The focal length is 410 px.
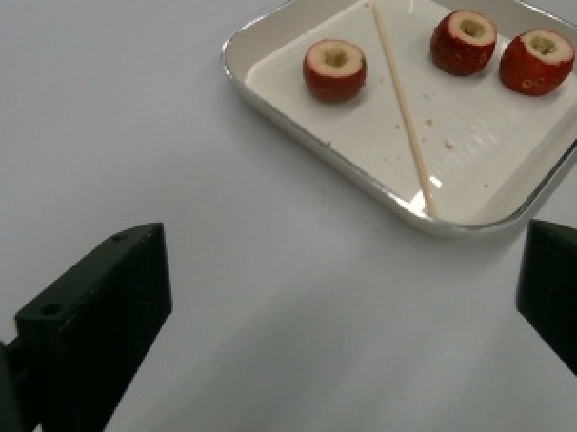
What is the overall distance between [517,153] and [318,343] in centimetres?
12.3

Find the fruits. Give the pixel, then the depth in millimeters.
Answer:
(336,71), 181 millimeters

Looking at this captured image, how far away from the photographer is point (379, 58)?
214mm

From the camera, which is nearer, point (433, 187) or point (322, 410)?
point (322, 410)

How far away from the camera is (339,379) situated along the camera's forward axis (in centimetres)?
13.2

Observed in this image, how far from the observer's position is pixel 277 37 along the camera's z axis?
0.21 metres

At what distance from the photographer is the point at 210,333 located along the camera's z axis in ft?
0.46

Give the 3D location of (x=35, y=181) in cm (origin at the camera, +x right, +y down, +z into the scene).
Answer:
(-10.6, -1.4, 17.5)

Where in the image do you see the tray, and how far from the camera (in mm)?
(478, 139), 184 mm

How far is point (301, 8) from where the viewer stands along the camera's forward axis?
0.715 feet

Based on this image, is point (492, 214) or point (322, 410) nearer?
point (322, 410)

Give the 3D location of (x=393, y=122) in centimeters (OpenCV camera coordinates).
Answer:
(4.8, -4.3, 18.9)

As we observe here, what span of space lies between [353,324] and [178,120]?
0.399 ft

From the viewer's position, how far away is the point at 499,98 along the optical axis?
0.650 ft

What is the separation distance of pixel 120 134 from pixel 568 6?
0.884 ft

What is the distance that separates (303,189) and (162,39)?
12.5cm

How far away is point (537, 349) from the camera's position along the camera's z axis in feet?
0.45

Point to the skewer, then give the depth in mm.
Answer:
(402, 105), 193 mm

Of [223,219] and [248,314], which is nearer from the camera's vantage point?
[248,314]

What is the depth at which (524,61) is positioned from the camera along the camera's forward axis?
0.614 feet
